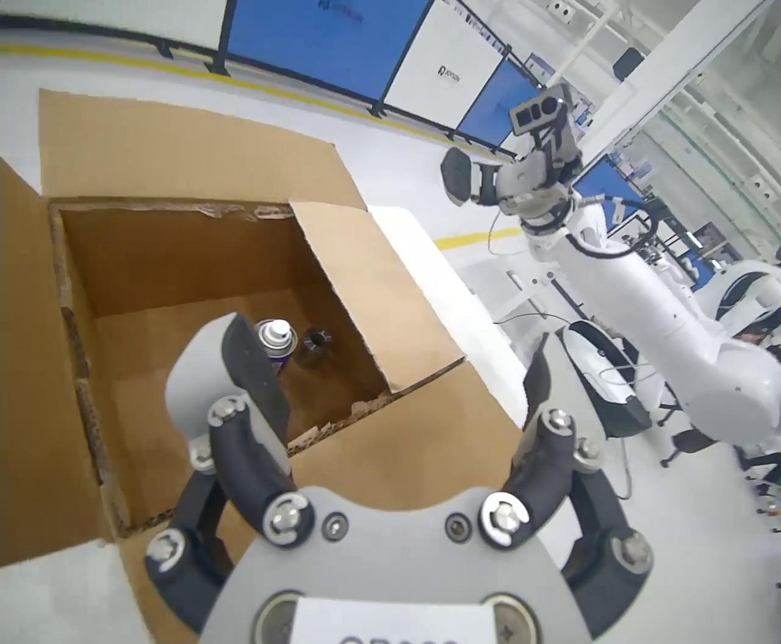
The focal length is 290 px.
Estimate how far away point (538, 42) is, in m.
4.428
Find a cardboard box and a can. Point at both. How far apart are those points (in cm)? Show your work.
Cardboard box: pixel (169, 218), depth ≈ 24.3 cm
Can: pixel (277, 336), depth ≈ 27.6 cm
Gap across the image ≈ 13.4 cm
Depth gap = 27.6 − 24.3 = 3.3 cm
Total distance = √(gap across the image² + depth gap²) = √(13.4² + 3.3²) = 13.8 cm
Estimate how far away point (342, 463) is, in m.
0.199
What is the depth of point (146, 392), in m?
0.284
